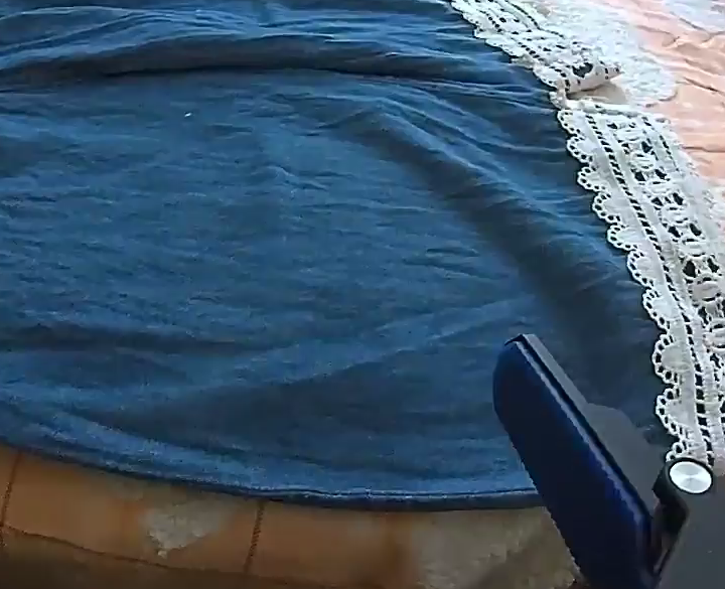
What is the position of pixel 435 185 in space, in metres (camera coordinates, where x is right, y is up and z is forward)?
(0.030, 0.043, 0.250)

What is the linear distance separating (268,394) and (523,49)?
26.8cm

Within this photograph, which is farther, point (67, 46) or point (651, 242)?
point (67, 46)

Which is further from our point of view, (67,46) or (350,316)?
(67,46)

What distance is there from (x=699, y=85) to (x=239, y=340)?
1.148 ft

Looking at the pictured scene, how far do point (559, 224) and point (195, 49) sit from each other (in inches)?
7.40

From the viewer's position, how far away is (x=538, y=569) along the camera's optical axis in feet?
0.613

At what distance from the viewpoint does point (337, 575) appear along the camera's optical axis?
7.20 inches

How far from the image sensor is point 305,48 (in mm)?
287

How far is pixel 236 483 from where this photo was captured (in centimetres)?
17.5

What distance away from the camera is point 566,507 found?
0.305 feet

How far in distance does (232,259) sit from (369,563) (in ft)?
0.374

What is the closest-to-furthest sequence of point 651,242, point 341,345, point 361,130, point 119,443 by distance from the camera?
point 119,443, point 341,345, point 651,242, point 361,130

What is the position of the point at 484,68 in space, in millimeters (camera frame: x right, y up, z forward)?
(69, 117, 313)

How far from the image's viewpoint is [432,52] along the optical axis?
1.031ft

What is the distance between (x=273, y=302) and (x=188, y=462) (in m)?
0.061

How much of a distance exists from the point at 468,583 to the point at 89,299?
0.159 meters

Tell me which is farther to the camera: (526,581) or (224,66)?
(224,66)

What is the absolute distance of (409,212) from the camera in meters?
0.240

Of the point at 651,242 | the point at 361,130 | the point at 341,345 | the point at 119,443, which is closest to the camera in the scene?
the point at 119,443

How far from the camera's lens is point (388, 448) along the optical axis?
0.187 metres

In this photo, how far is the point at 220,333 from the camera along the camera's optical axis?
0.197 meters

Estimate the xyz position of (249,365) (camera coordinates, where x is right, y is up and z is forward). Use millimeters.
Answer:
(-35, -23, 192)
